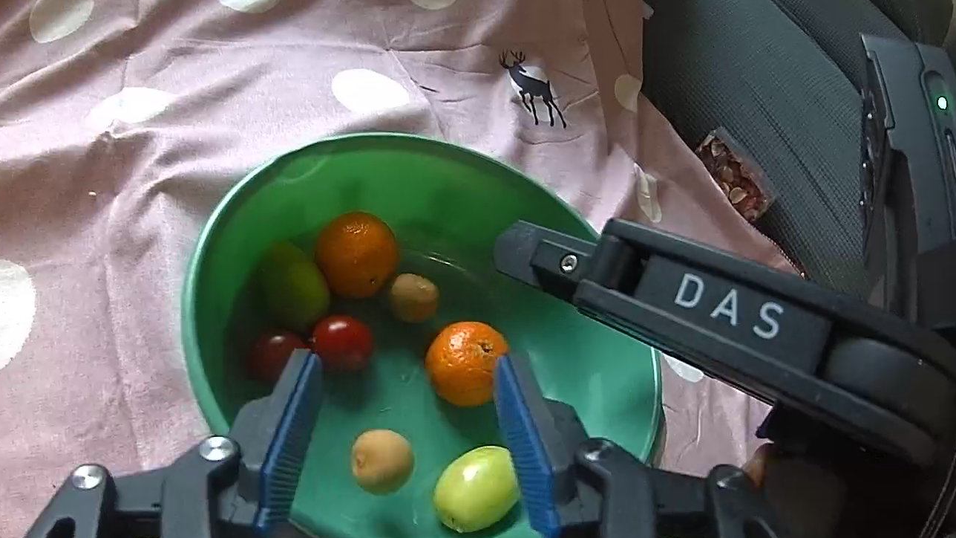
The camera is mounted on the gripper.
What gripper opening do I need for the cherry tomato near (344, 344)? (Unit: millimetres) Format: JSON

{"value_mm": 30}

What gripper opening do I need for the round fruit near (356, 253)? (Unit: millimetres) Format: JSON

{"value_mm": 41}

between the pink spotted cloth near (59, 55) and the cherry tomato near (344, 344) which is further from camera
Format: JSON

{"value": "pink spotted cloth"}

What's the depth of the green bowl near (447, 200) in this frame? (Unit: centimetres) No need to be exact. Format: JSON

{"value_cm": 26}

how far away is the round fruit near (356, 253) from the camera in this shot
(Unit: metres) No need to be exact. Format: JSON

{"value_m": 0.23}

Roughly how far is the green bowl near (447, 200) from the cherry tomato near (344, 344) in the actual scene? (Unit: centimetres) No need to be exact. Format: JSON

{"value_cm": 10}

